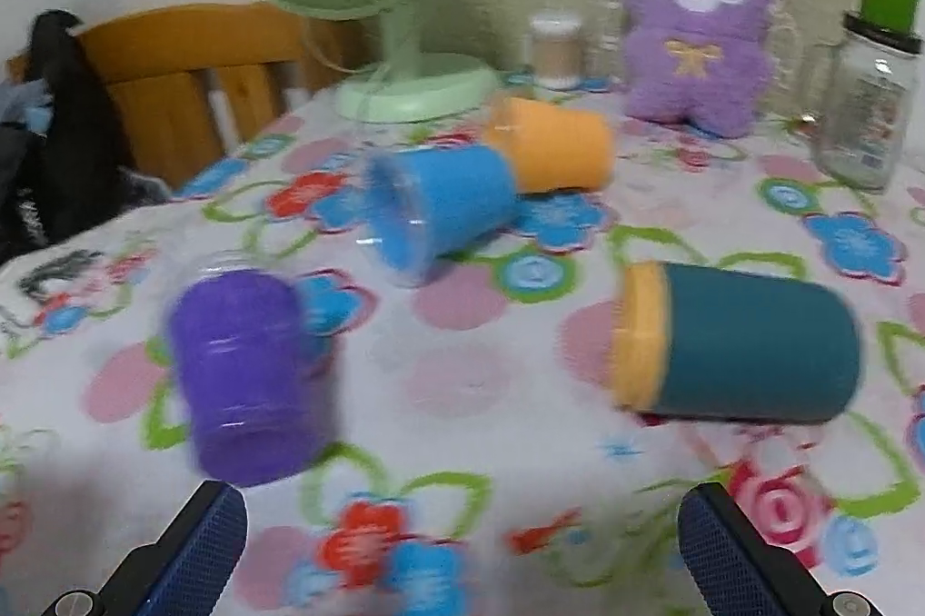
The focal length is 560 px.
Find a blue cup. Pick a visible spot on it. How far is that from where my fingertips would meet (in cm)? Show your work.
Where the fingertips would meet: at (466, 487), depth ≈ 12.9 cm
Blue cup: at (432, 201), depth ≈ 28.2 cm
Ahead = object depth - fingertip depth = 28.2 - 12.9 = 15.3 cm
Right of the fingertips ≈ -1.6 cm
Down from the fingertips ≈ -10.4 cm
Total distance = sqrt(ahead^2 + right^2 + down^2) = sqrt(15.3^2 + (-1.6)^2 + (-10.4)^2) = 18.6 cm
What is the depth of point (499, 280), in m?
0.314
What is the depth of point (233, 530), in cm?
10.6
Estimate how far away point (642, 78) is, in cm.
44.1
